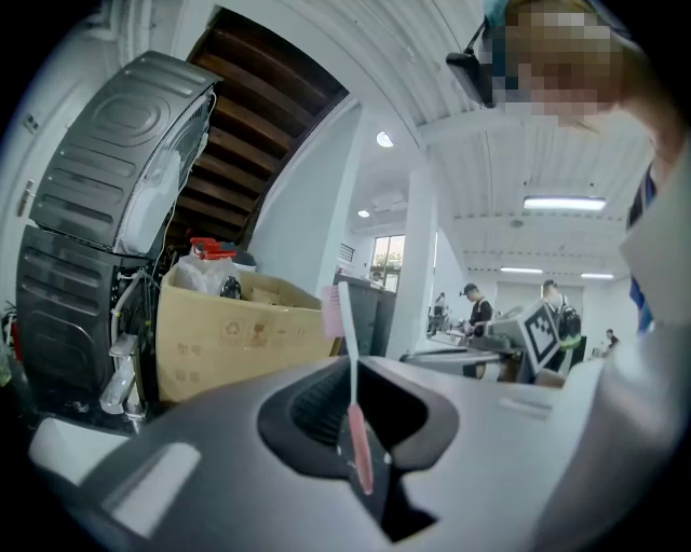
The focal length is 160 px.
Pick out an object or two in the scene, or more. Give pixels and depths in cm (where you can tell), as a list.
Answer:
- toothbrush (351, 389)
- cardboard box (239, 325): 32.5 cm

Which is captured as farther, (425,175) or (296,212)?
(425,175)

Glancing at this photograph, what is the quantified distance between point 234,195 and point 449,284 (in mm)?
5895

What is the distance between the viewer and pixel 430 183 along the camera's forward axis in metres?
1.409

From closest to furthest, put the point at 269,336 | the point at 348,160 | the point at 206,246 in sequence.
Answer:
the point at 269,336 → the point at 206,246 → the point at 348,160

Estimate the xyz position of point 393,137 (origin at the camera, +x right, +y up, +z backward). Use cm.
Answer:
(42.0, 129.2, -122.2)

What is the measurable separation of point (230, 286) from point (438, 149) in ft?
7.447

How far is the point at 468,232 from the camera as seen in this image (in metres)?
2.980

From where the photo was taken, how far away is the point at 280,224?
1.362 metres

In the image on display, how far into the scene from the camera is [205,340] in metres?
0.277

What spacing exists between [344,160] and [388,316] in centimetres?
138.3

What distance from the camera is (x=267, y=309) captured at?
36.5 cm

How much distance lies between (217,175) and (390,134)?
1734 mm

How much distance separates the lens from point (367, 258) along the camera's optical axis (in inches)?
185.30

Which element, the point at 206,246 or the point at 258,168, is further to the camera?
the point at 258,168

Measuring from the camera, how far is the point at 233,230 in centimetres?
185.9

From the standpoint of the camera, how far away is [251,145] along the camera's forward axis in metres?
1.168

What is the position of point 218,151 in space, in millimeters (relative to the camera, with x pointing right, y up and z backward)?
(-1223, 1172, -1064)
